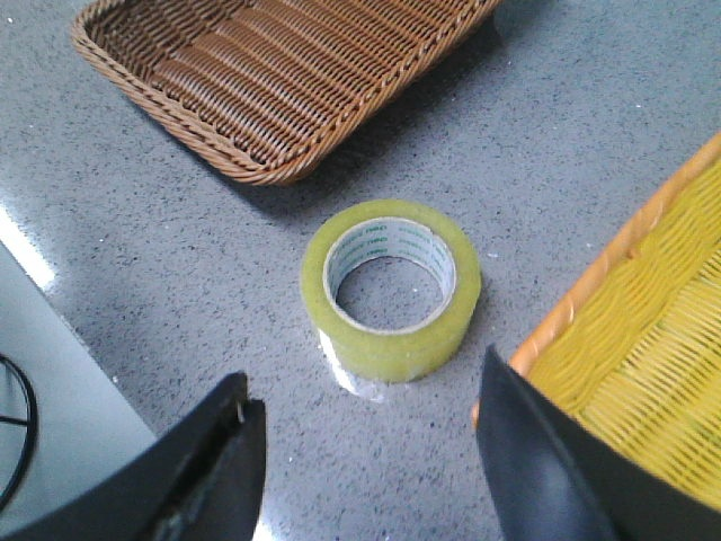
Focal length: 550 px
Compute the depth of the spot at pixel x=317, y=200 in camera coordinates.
42.7cm
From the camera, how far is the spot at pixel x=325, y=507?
32.0cm
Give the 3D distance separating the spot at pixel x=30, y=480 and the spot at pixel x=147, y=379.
105.6cm
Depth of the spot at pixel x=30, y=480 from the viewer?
117.6cm
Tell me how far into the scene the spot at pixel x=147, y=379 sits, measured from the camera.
36.3cm
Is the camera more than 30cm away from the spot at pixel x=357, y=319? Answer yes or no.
yes
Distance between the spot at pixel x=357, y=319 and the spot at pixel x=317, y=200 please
10.4cm
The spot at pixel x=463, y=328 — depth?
32.6cm
